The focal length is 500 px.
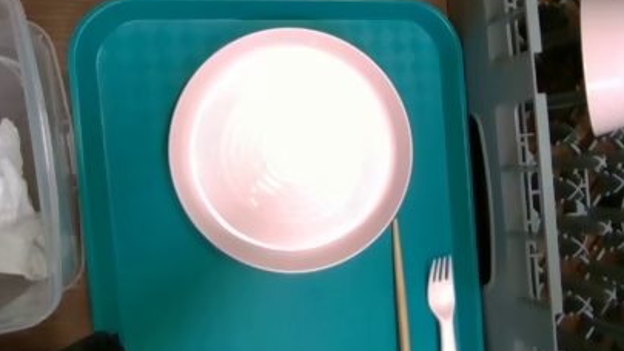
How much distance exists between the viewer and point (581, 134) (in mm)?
450

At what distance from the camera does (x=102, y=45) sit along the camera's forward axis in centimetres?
37.8

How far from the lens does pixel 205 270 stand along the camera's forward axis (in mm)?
390

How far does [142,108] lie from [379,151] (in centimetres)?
18.4

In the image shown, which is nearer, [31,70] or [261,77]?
[31,70]

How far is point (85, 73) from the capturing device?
36.8 cm

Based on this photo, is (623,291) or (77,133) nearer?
(77,133)

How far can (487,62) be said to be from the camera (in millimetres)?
389

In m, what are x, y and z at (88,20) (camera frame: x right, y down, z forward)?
(-0.153, -0.107, 0.364)

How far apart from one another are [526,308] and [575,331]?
12.7 cm

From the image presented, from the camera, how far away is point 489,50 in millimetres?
385

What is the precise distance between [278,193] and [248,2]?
14.8 cm

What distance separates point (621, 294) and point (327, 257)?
29.5cm

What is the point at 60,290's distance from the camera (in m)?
0.34

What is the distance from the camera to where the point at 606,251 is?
1.474ft

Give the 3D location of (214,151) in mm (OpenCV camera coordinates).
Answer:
(-72, -18, 389)

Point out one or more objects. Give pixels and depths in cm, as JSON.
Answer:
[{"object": "thin wooden stick", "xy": [402, 334], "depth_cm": 41.3}, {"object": "white fork", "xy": [446, 342], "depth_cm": 42.1}]

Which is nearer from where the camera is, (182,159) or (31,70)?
(31,70)
